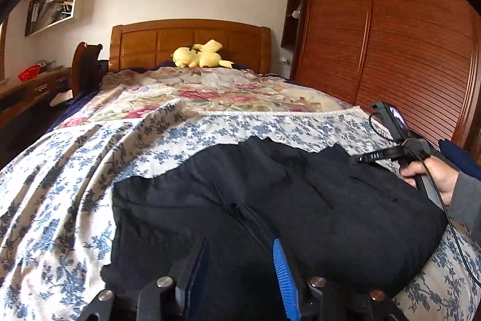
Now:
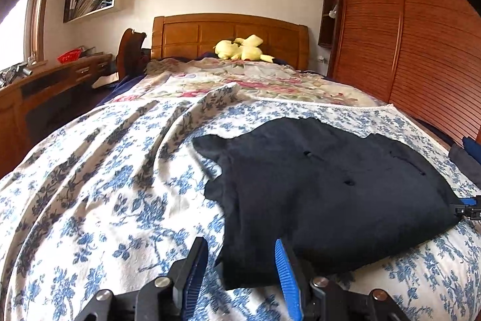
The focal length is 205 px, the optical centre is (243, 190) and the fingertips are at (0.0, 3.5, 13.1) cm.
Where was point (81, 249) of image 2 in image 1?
out of view
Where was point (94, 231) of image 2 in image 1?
[28, 303]
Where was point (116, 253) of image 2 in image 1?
out of view
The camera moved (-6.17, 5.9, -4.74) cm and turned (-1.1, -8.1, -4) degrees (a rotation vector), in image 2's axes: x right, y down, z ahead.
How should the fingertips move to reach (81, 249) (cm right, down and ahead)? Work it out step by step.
Match in image 1: out of view, so can't triangulate
Estimated depth ≈ 15.0 cm
Right of the camera ≈ -16.1 cm
Down from the camera ≈ 5.8 cm
From the fingertips = (right, down, depth) - fingertips = (-16.1, 5.8, 15.0) - (0.0, 3.5, 13.1) = (-16.1, 2.3, 1.9) cm
Is that point where the fingertips would close? no
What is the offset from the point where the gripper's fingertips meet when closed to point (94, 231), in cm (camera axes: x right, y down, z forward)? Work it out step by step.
Match in image 1: (28, 303)
Lens distortion: too large to triangulate
Estimated depth ≈ 17.3 cm
Right of the camera ≈ -15.9 cm
Down from the camera ≈ 4.4 cm
From the fingertips = (right, down, depth) - fingertips = (-15.9, 4.4, 17.3) - (0.0, 3.5, 13.1) = (-15.9, 0.9, 4.2) cm
Is that point where the fingertips would close? no
